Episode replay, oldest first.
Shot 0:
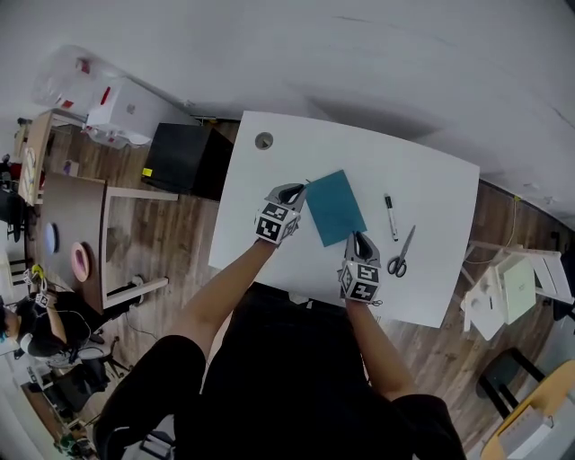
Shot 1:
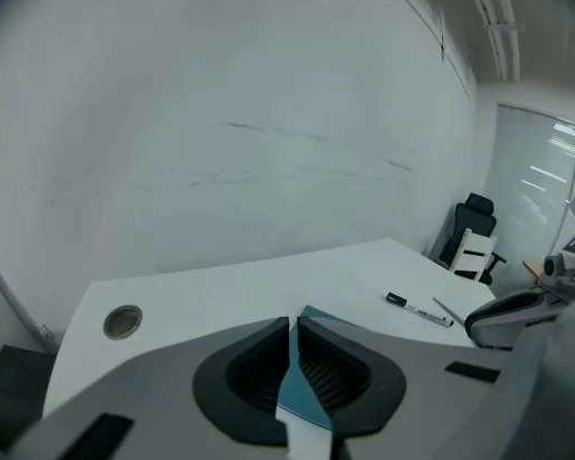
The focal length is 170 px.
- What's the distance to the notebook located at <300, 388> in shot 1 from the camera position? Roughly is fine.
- 147 mm
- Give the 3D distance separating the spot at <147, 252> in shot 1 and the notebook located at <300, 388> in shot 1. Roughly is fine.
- 540 mm
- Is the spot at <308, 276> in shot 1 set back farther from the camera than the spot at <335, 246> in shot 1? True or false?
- false
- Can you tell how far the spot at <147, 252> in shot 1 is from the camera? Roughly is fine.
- 428 mm
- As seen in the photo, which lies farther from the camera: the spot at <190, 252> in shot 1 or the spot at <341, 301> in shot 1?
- the spot at <190, 252> in shot 1
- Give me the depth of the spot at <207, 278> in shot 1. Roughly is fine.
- 304 mm
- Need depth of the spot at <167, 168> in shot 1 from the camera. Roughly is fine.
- 384 mm
